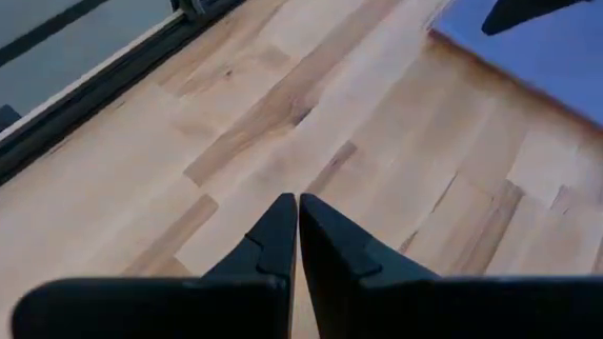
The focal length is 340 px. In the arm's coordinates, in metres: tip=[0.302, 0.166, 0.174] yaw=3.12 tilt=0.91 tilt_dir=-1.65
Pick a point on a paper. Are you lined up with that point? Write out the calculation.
Paper: at (550, 55)
Spot straight below the gripper: (266, 300)
Gap right in the image ≈ 0.325 m
Gap up in the image ≈ 0.258 m
Image right, in the arm's axes = (cos(yaw), sin(yaw)) = (cos(3.12), sin(3.12)) = (-1.000, 0.022)
Image up, in the arm's axes = (-sin(yaw), cos(yaw)) = (-0.022, -1.000)
Move = gap right × image right + gap up × image up = 0.325 × (-1.000, 0.022) + 0.258 × (-0.022, -1.000) = (-0.331, -0.251) m
Goal = tip + move = (0.302, 0.166) + (-0.331, -0.251) = (-0.029, -0.085) m
Length of the move = √((-0.331)² + (-0.251)²) = 0.415 m
Lined up (within 0.02 m)? 0.415 ≥ 0.02, so no
